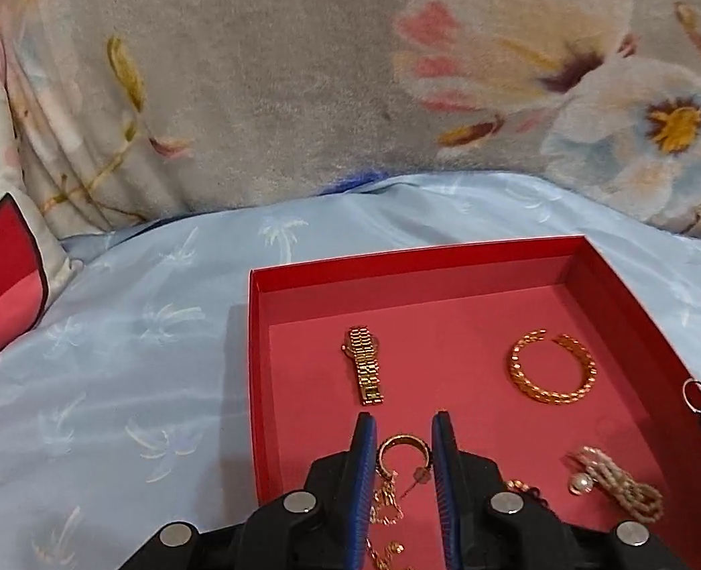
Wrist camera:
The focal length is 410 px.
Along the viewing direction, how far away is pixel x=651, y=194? Roughly 329 millimetres from the viewpoint.
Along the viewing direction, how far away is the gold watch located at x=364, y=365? Roughly 241 millimetres from the viewpoint.
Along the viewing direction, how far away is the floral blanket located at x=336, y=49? Roughly 270 millimetres from the viewpoint.
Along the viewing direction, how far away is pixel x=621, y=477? Roughly 168 millimetres from the viewpoint.
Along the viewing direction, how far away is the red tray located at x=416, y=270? Roughly 271 millimetres from the viewpoint.
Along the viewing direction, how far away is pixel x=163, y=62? Roughly 269 millimetres from the viewpoint.
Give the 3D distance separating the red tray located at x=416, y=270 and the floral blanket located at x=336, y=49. About 175 millimetres, straight-line.
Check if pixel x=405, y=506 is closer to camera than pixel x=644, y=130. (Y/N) Y
